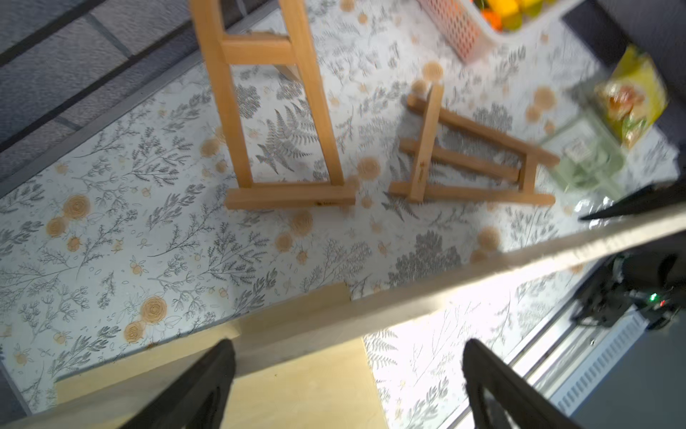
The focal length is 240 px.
Query: Please give distance of pixel [78, 126] from pixel [256, 266]. I need it in centimeters. Answer in JSON.
Result: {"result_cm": 38.8}
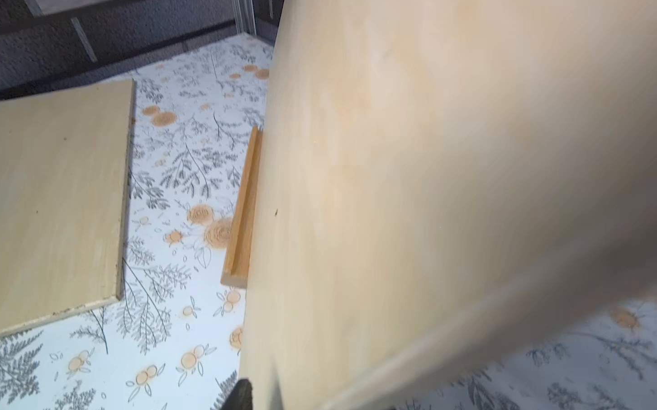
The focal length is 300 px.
Query: Please give distance of pixel [1, 255] from pixel [40, 398]. I need it in centimeters. Answer in JSON.
Result: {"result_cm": 17.3}
